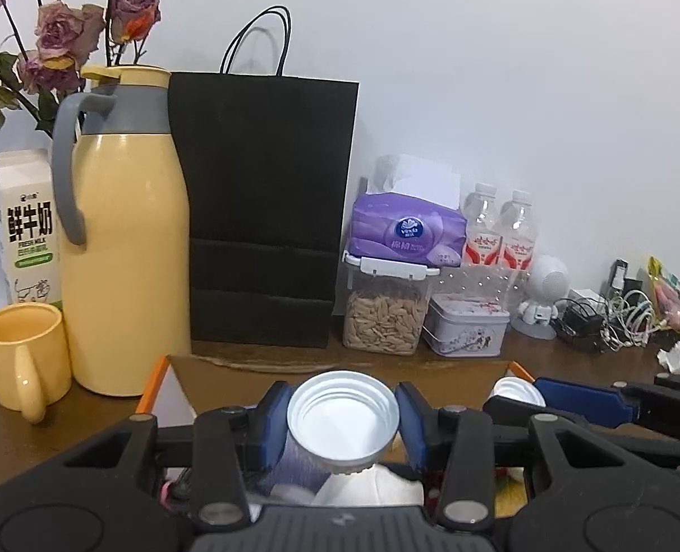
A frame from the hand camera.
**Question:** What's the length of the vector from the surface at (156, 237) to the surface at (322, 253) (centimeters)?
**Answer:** 20.6 cm

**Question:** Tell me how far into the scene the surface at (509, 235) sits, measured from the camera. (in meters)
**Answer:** 0.611 m

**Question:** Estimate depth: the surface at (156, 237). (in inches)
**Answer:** 13.8 in

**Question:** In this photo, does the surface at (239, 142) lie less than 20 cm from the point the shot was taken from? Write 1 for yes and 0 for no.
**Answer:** 0

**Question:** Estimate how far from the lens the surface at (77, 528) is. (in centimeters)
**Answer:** 4.6 cm

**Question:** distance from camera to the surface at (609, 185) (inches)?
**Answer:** 25.5 in

